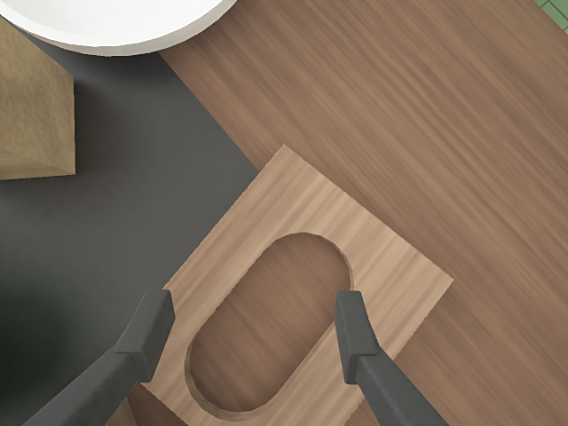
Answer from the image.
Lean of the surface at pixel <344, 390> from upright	90 deg
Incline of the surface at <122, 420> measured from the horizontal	90 deg
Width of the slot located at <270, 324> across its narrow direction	4.4 cm
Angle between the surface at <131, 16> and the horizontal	0 deg
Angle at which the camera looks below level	84 deg
